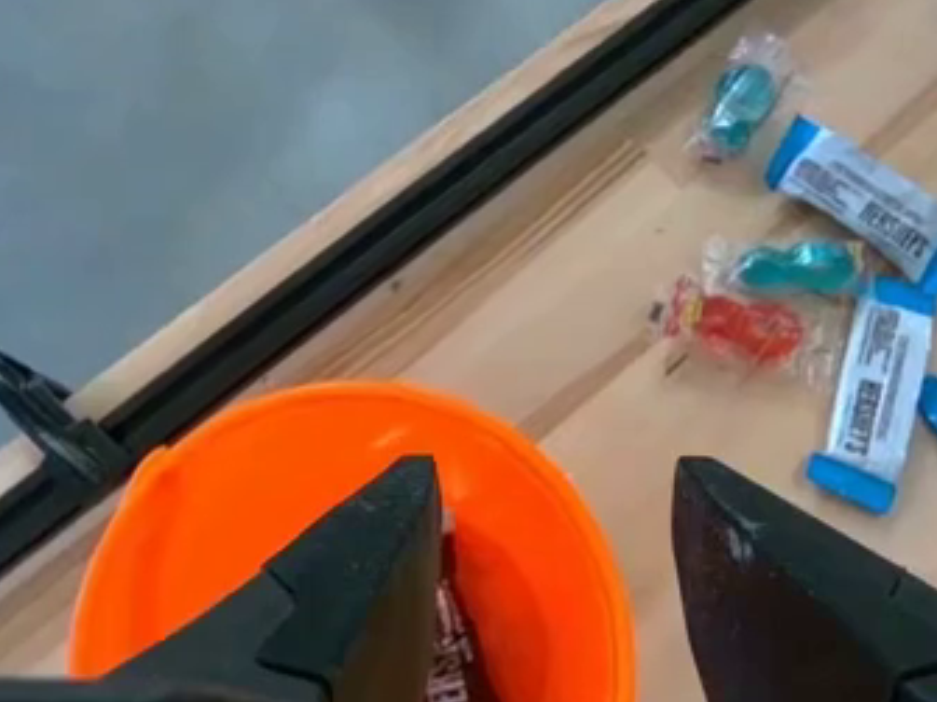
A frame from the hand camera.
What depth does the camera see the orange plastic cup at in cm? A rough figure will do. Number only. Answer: 27
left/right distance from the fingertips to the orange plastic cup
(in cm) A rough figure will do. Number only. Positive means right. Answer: -8
